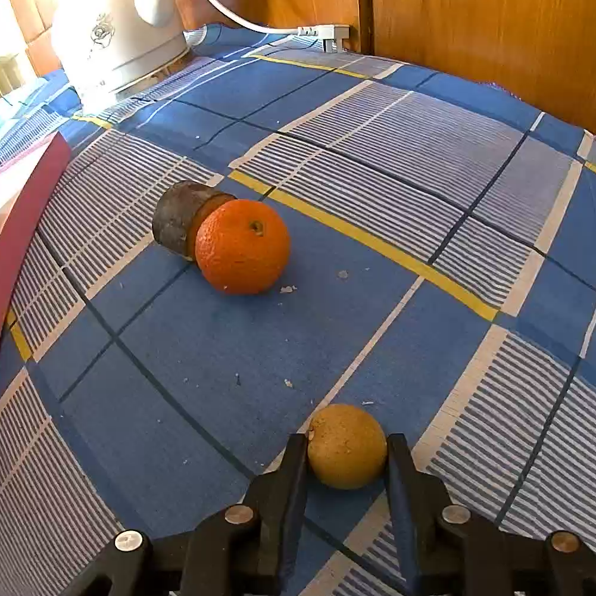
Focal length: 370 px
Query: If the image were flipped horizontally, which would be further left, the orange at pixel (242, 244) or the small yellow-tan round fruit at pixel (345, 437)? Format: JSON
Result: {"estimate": "the small yellow-tan round fruit"}
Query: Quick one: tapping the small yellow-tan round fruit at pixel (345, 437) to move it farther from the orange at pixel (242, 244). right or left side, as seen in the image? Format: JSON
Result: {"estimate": "left"}
